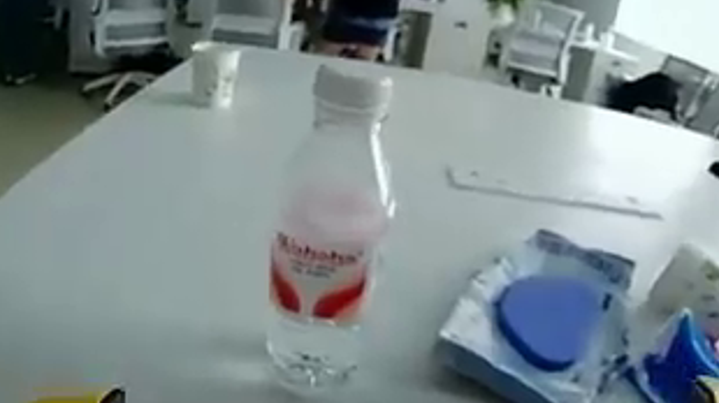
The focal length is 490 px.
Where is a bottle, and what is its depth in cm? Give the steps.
Position in the image: (335, 193)
Edges: (279, 219), (380, 242)
Apparent size = √((380 − 279)² + (242 − 219)²) = 104 px
True size ≈ 4.5 cm
Distance = focal length × true size ÷ apparent size = 490 × 4.5 ÷ 104 = 21.2 cm
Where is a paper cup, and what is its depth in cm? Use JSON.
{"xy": [216, 63], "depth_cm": 62.0}
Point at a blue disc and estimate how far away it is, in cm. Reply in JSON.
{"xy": [546, 313], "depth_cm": 34.2}
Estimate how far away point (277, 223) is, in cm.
21.2
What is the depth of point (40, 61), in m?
2.70
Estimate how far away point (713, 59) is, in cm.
292.7
